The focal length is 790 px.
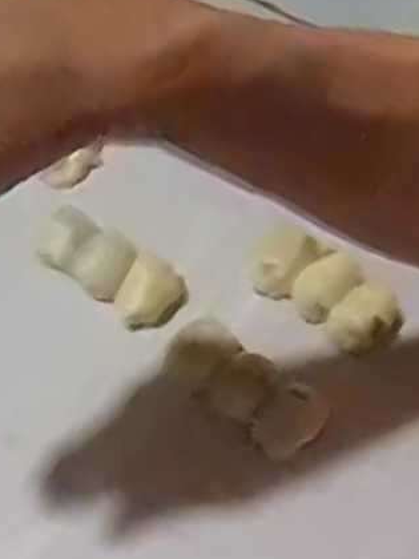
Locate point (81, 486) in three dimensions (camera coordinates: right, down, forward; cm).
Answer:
(-6.8, 11.1, 40.6)

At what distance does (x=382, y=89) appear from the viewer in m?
0.251

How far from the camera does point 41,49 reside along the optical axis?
0.190 m

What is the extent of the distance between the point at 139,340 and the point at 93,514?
10.8 cm

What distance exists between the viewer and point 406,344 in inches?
18.68

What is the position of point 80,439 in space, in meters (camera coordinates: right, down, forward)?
(-0.071, 0.088, 0.420)

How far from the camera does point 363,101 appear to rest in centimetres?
25.0

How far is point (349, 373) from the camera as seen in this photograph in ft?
1.540

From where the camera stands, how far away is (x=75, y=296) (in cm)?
46.2

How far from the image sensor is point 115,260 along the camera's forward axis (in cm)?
47.6

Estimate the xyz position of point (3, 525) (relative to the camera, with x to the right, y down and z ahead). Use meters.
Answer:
(-0.107, 0.128, 0.389)

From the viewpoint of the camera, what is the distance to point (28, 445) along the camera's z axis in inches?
16.04

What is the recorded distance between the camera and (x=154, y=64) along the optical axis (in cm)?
20.3

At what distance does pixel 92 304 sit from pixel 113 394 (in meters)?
0.059

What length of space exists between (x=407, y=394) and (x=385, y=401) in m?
0.014
